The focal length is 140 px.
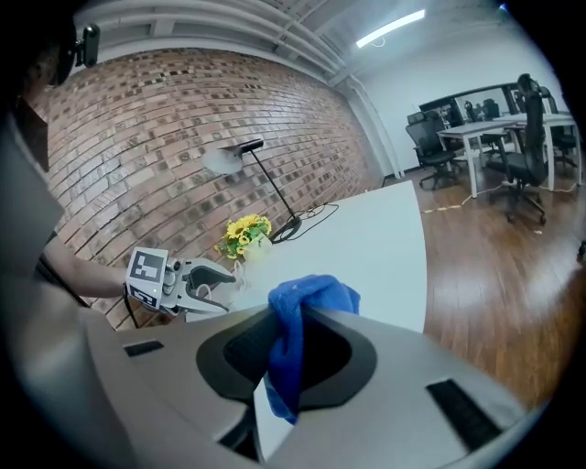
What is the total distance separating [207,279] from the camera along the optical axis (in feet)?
0.84

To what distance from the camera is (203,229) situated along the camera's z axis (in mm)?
495

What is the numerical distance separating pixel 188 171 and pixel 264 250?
45.9 cm

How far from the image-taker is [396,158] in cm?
237.3

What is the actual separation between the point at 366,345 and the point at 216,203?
62.9 centimetres

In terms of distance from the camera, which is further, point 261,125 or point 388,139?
point 388,139

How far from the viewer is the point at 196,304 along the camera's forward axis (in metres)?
0.20

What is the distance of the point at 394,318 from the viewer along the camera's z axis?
124mm

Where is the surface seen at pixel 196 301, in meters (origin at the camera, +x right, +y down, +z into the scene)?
(-0.165, 0.119, 0.198)

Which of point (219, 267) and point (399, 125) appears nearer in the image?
point (219, 267)

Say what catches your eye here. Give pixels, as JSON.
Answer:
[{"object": "cloth", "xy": [296, 341]}]

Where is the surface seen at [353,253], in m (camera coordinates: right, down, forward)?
(0.130, 0.042, 0.272)

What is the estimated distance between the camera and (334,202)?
67.0cm

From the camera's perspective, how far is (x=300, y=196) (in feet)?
2.88

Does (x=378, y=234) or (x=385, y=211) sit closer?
(x=378, y=234)

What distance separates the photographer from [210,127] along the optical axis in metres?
0.53

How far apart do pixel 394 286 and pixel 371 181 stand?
7.901 ft
